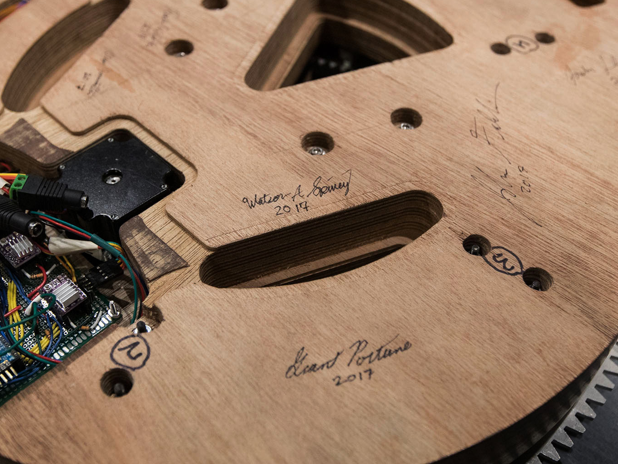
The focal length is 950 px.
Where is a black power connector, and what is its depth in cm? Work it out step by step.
Position in the image: (45, 194)
Endpoints: (9, 188), (87, 201)
Span in the image = √((87 - 9)² + (201 - 188)²) = 79 px
Actual span ≈ 3.8 cm
Depth = focal length · actual span / span in the image = 950 · 3.8 / 79 = 45.7 cm
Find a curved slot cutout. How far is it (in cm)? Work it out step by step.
Position in the image: (323, 243)
Endpoints: (201, 278), (441, 209)
Span in the image = √((441 - 201)² + (278 - 209)²) = 250 px
Actual span ≈ 12.6 cm
Depth = focal length · actual span / span in the image = 950 · 12.6 / 250 = 47.9 cm
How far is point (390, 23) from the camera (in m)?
0.60
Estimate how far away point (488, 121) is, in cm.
50.3
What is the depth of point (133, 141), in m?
0.49
